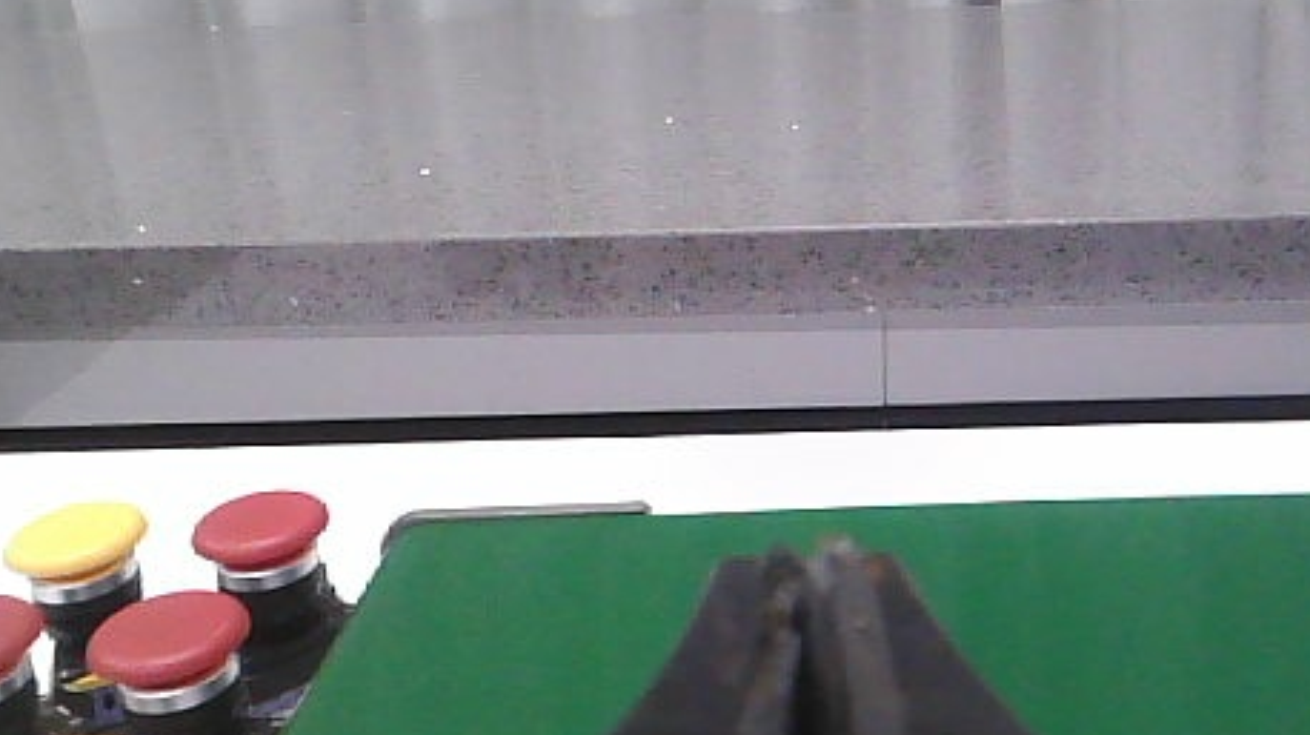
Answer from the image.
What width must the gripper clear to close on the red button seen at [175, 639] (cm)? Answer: 3.7 cm
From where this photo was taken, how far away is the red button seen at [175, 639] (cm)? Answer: 35.8 cm
